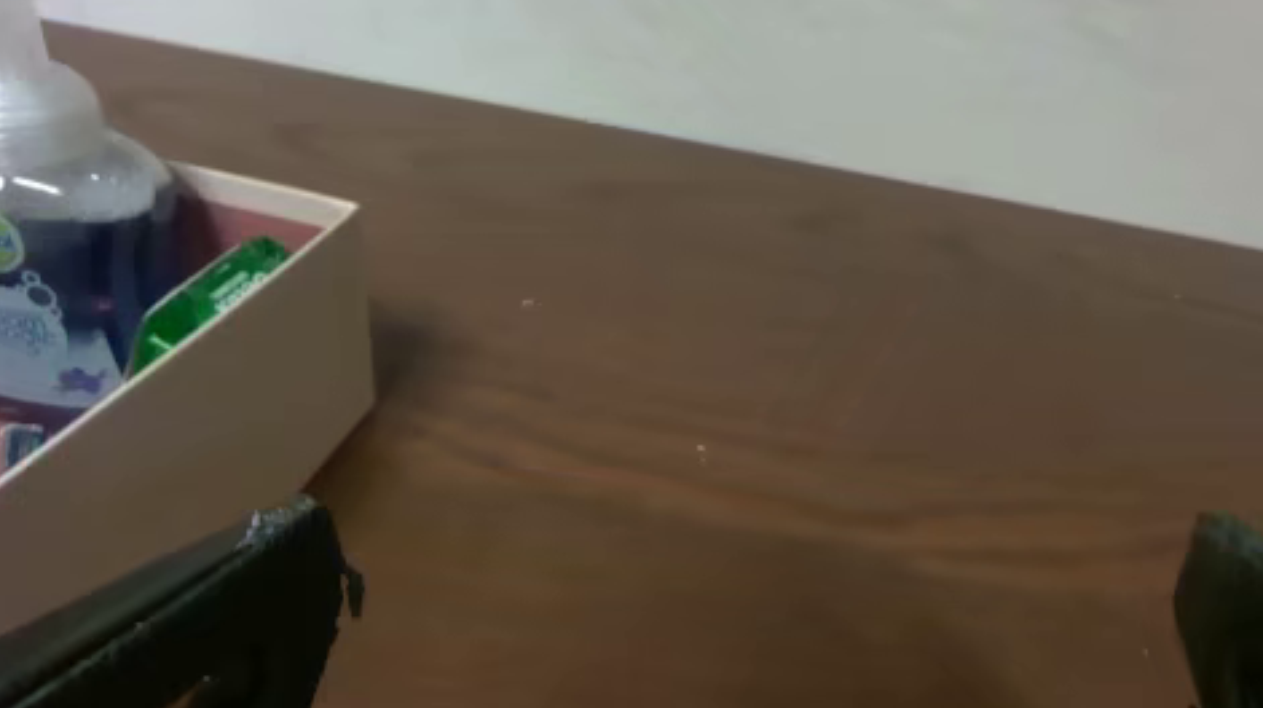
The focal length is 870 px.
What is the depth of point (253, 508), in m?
0.276
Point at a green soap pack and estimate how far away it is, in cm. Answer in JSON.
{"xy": [234, 274], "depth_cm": 26.4}
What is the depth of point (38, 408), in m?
0.304
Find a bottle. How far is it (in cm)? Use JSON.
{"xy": [38, 197], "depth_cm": 26.4}
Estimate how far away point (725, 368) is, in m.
0.407
